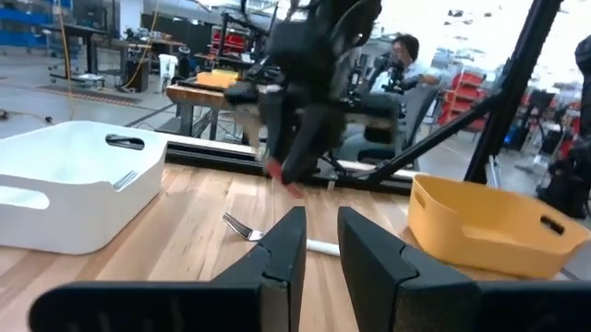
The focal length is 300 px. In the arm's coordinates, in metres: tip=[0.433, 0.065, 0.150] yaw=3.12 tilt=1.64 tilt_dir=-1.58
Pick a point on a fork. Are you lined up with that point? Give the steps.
Fork: pixel (251, 234)
Where the gripper would land if it went straight down: below the picture
Gap right in the picture ≈ -0.044 m
Gap up in the picture ≈ 0.242 m
Picture right, in the arm's axes = (cos(yaw), sin(yaw)) = (cos(3.12), sin(3.12)) = (-1.000, 0.022)
Picture up, in the arm's axes = (-sin(yaw), cos(yaw)) = (-0.022, -1.000)
Move = gap right × picture right + gap up × picture up = -0.044 × (-1.000, 0.022) + 0.242 × (-0.022, -1.000) = (0.039, -0.243) m
New position = tip + move = (0.433, 0.065) + (0.039, -0.243) = (0.472, -0.178) m
Distance to move = √(0.039² + (-0.243)²) = 0.246 m
Lined up (within 0.02 m)? 0.246 ≥ 0.02, so no
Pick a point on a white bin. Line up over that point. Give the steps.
White bin: pixel (78, 171)
Where the gripper would land if it went straight down: below the picture
Gap right in the picture ≈ -0.306 m
Gap up in the picture ≈ 0.304 m
Picture right, in the arm's axes = (cos(yaw), sin(yaw)) = (cos(3.12), sin(3.12)) = (-1.000, 0.022)
Picture up, in the arm's axes = (-sin(yaw), cos(yaw)) = (-0.022, -1.000)
Move = gap right × picture right + gap up × picture up = -0.306 × (-1.000, 0.022) + 0.304 × (-0.022, -1.000) = (0.299, -0.311) m
New position = tip + move = (0.433, 0.065) + (0.299, -0.311) = (0.732, -0.246) m
Distance to move = √(0.299² + (-0.311)²) = 0.431 m
Lined up to begin with (within 0.02 m)? 0.431 ≥ 0.02, so no
